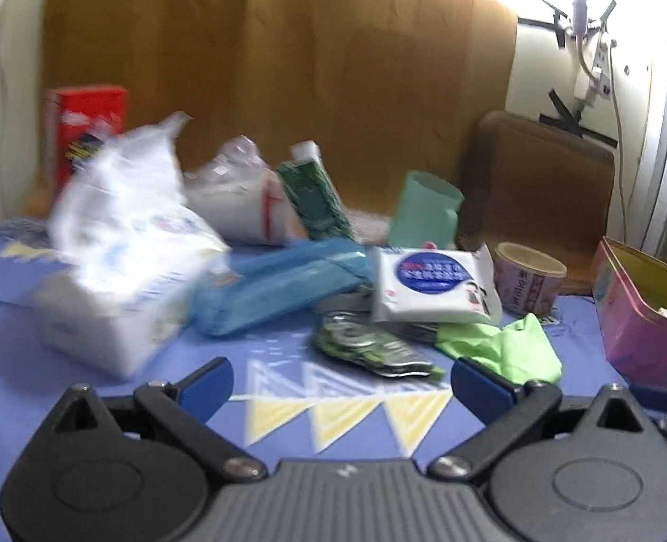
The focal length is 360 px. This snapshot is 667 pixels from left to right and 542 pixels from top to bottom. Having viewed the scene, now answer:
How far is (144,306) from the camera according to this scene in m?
0.185

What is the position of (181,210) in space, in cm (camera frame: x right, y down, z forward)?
(-12.8, -5.1, 27.7)

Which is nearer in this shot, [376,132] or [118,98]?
[118,98]

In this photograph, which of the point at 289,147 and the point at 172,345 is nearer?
the point at 172,345

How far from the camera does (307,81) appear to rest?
0.440 metres

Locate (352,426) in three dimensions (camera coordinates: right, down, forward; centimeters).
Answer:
(1.0, 8.7, 18.5)

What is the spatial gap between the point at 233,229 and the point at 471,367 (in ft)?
1.098

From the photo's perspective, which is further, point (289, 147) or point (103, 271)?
point (289, 147)

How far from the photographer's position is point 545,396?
0.077m

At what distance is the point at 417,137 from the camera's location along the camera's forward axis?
0.492 metres

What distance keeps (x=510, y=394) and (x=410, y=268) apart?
198 millimetres

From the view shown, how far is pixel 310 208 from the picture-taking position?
0.378 meters

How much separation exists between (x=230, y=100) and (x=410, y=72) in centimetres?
25.8

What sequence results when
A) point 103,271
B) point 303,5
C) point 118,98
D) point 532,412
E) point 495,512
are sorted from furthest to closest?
point 303,5 > point 118,98 > point 103,271 > point 532,412 > point 495,512

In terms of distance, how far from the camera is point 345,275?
0.932 ft

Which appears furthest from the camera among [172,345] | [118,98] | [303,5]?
[303,5]

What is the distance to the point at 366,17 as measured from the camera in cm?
40.3

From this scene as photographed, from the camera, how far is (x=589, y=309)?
1.193ft

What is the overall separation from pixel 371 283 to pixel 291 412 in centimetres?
13.5

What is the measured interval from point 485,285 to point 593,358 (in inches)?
5.20

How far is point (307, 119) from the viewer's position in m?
0.465

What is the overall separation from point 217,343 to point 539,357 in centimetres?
24.0

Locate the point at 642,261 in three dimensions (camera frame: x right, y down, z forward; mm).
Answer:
(508, -19, 420)
